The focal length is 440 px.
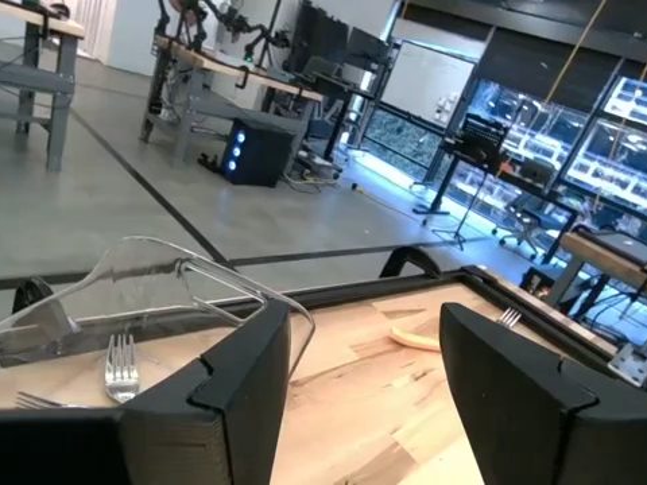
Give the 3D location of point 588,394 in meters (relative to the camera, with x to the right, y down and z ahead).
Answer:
(0.038, 0.022, 0.062)

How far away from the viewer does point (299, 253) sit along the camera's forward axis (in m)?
2.50

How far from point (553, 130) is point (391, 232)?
1910 millimetres

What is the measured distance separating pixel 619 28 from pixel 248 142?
131.42 inches

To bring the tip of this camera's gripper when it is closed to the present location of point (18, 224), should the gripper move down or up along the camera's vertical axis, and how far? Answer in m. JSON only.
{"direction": "up", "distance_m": 0.098}

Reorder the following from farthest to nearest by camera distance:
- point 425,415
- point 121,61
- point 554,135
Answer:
point 121,61 → point 554,135 → point 425,415

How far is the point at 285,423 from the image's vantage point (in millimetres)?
368

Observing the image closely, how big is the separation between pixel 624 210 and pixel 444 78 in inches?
83.21

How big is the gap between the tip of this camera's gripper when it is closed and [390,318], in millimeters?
510

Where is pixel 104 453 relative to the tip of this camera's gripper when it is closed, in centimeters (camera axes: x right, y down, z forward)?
(-2.9, -0.3, -7.4)

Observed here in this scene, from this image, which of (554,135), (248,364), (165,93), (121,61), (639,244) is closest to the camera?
(248,364)

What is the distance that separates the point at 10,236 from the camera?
68.85 inches

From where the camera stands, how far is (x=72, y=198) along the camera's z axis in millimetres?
2218

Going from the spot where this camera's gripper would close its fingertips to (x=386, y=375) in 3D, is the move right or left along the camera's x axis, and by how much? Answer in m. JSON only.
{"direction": "right", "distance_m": 0.059}

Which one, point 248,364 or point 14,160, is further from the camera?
point 14,160

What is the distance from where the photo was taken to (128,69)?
4826 millimetres

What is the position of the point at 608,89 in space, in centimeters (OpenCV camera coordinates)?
(248.9, -133.5, 377.2)

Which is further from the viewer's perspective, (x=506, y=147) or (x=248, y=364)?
(x=506, y=147)

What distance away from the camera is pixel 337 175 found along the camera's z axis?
12.985 feet

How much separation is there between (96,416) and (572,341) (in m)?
0.83

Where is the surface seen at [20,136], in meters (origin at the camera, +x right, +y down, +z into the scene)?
(-1.879, -0.657, 2.699)

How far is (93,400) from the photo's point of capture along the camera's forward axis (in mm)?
321

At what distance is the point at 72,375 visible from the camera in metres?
0.34

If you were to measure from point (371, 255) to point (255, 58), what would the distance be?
1761 mm

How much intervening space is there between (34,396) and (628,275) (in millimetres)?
1975

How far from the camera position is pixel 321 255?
257.5 cm

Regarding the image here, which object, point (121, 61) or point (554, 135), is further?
point (121, 61)
